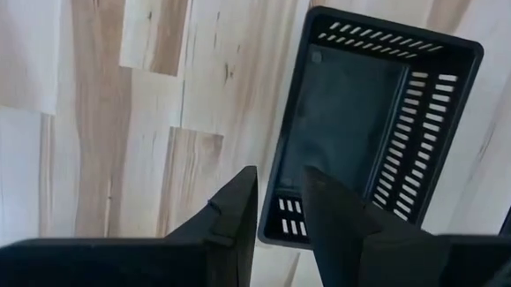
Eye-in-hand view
> How far do the arm's fingertips sit from the black basket at 384,73?
6.4 inches
